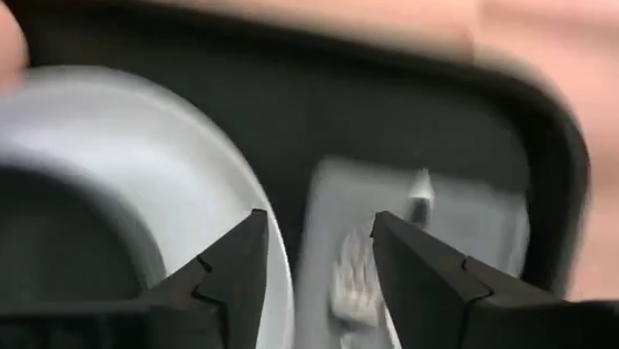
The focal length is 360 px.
### Estimate how far from the lens the point at (136, 184) is. In cm, please.
Approximately 22.9cm.

### Which is closer to the camera if you compare the point at (202, 104) and the point at (225, 277)?
The point at (225, 277).

### please estimate depth for the point at (208, 96)
In cm, please.
Approximately 23.2cm.

### Give me the range from the camera to the fork at (357, 282). In cm, please.
Approximately 22.1cm.

### Tell me the distance from the viewpoint to the point at (116, 147). In cm, please.
Approximately 22.8cm.

### distance camera the point at (215, 52)
In cm, please.
Approximately 23.2cm.

### I'd like the distance from the camera to the point at (187, 7). In cm, please.
Approximately 23.3cm.

